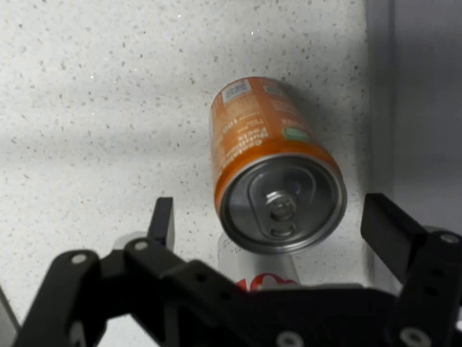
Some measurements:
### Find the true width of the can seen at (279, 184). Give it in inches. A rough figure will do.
2 in

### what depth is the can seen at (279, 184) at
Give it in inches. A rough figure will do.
6 in

